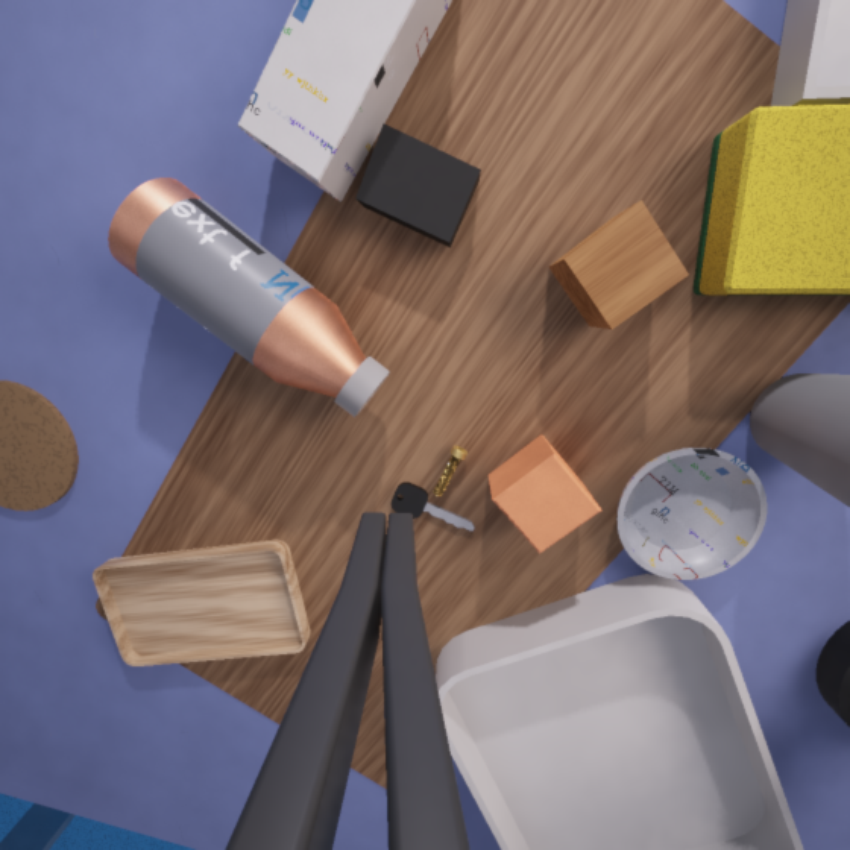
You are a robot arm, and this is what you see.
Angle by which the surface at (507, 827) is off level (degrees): 88
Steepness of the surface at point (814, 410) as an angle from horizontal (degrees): 84
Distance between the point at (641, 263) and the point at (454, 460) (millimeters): 135
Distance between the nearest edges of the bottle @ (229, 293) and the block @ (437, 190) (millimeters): 46
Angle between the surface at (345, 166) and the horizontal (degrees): 90
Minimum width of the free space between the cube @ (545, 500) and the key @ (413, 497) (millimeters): 27
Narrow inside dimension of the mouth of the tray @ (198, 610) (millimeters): 72
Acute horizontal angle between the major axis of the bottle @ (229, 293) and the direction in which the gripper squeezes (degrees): 37
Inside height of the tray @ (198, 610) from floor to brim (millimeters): 8
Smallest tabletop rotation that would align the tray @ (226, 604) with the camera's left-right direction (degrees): 9
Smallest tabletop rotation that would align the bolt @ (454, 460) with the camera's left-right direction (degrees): 64
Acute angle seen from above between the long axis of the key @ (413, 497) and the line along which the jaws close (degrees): 23
